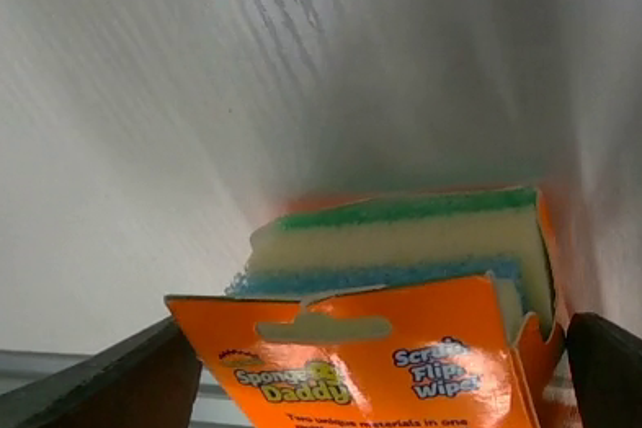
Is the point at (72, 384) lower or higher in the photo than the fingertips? Lower.
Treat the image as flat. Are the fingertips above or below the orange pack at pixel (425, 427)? Above.
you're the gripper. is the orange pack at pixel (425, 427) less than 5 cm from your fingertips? Yes.
